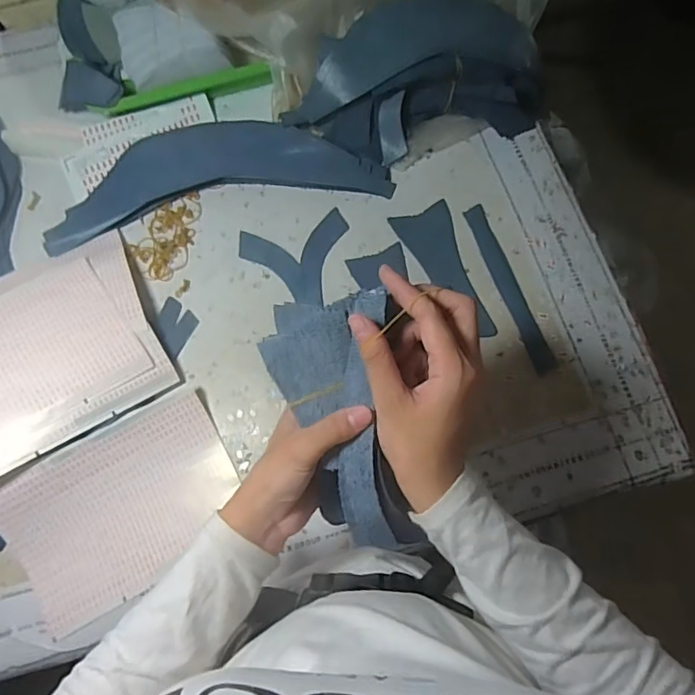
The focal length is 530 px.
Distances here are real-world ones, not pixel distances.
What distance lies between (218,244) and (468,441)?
331mm

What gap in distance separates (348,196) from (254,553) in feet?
1.284

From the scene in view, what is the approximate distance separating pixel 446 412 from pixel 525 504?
24.8 centimetres

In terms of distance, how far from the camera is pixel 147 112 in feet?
1.981

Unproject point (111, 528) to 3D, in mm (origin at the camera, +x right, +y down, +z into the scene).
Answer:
(-216, 166, 491)

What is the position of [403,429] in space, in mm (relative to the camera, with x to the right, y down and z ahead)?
(32, 46, 301)

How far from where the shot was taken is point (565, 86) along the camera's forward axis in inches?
71.88

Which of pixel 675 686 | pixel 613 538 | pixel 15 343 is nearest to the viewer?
pixel 675 686

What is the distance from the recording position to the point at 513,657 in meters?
0.334

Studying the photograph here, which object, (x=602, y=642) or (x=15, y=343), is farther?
(x=15, y=343)

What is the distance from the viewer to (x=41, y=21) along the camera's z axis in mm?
669

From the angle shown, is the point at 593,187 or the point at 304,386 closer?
the point at 304,386

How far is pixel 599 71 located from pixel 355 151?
1.628 meters

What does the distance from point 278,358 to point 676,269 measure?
5.367 feet

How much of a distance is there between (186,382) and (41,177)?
11.79 inches

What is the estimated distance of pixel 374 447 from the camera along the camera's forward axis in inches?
12.53

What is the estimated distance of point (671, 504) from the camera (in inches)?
59.02

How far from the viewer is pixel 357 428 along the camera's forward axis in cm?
31.8

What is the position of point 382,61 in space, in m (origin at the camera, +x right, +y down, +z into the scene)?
(0.037, -0.301, 0.553)

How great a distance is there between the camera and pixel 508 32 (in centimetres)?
59.0

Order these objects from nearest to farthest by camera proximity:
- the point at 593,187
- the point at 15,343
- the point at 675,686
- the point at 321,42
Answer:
1. the point at 675,686
2. the point at 15,343
3. the point at 321,42
4. the point at 593,187

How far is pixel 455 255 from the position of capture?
564 mm

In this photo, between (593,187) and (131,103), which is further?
(593,187)
